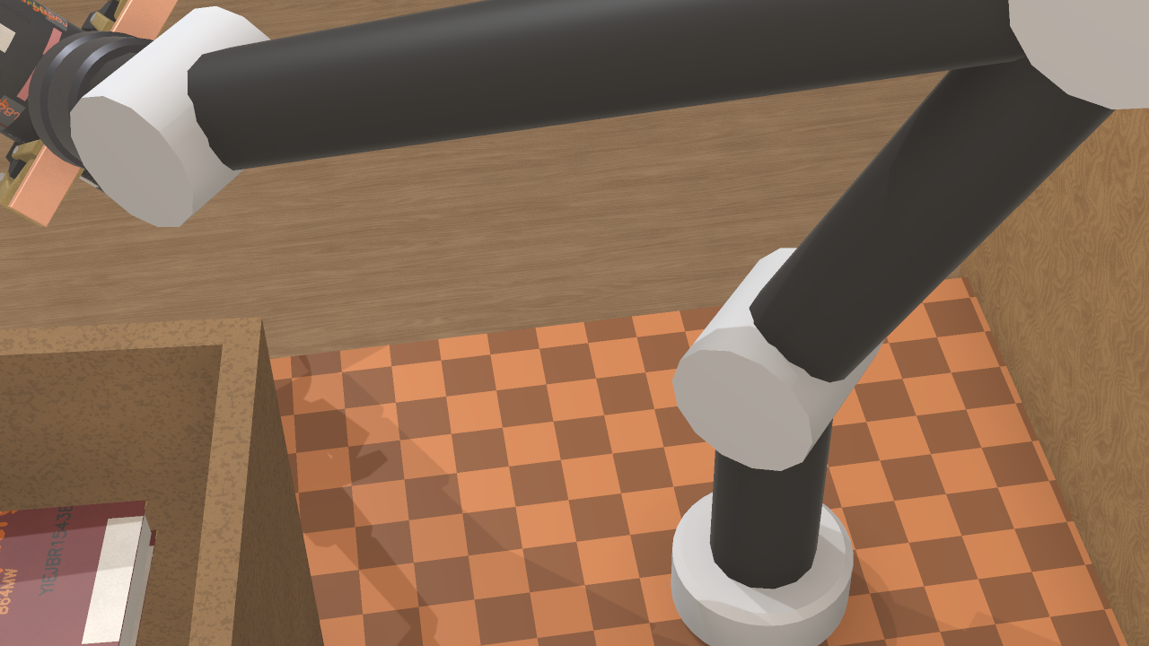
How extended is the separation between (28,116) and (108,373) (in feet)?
0.83

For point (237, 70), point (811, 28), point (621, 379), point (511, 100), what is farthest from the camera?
point (621, 379)

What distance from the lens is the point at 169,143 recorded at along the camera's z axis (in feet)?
2.38

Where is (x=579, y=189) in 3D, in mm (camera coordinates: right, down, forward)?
(6, -158, 2201)

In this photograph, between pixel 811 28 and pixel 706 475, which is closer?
pixel 811 28

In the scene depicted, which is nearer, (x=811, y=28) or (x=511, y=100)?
(x=811, y=28)

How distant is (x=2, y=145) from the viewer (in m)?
2.27

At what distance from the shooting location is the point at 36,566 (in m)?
0.71

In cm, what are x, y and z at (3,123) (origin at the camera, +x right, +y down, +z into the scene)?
(-28.3, -9.9, 92.0)

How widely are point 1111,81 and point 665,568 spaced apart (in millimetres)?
408

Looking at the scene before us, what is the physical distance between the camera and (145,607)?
817 mm

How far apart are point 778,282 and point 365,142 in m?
0.17

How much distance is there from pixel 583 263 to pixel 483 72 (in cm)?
144.8

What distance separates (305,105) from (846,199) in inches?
8.14

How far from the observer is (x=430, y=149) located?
7.407 ft

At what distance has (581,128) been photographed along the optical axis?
2281 millimetres

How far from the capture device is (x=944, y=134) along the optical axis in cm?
62.5

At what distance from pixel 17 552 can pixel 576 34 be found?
294mm

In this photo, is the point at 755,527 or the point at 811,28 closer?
the point at 811,28

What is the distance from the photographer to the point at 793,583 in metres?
0.85

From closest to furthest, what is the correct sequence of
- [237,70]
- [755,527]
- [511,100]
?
[511,100], [237,70], [755,527]

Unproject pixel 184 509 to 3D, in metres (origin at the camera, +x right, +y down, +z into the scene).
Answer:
(-0.162, 0.077, 0.770)

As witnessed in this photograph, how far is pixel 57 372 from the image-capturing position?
709 mm
